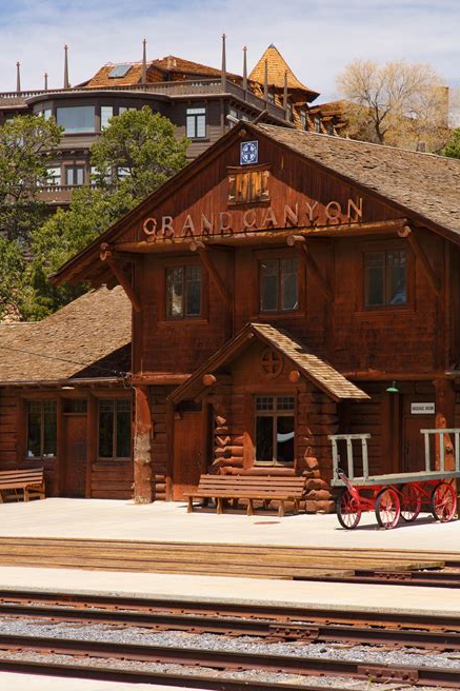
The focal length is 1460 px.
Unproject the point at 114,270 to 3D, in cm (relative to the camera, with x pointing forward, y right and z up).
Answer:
(3462, -275, 179)

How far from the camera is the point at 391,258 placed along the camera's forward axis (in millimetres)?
31258

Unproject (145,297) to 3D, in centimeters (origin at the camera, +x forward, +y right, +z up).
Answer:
(3537, -204, 116)

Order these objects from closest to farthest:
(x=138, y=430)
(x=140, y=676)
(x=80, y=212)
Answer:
(x=140, y=676), (x=138, y=430), (x=80, y=212)

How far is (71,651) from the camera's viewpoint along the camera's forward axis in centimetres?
1321

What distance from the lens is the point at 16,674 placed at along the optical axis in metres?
12.2

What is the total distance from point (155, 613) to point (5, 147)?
60648mm

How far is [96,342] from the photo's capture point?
128 feet

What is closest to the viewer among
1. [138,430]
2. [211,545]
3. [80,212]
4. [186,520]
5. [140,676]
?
[140,676]

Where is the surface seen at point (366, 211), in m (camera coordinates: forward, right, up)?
(30.71, 2.88, 2.83)

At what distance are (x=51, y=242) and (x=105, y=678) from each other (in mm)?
51201

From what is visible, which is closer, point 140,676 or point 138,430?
point 140,676

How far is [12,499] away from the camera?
124 ft

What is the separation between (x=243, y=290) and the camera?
33.7 meters

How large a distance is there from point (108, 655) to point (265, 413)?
1990 centimetres

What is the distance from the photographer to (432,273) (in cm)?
2998

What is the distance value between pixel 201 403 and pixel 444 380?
6857 mm

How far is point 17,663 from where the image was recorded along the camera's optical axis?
1231 cm

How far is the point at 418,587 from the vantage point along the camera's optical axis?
1737 centimetres

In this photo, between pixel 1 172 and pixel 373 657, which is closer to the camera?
pixel 373 657

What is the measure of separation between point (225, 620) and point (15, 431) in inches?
972

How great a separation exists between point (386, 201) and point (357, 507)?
6.97 m
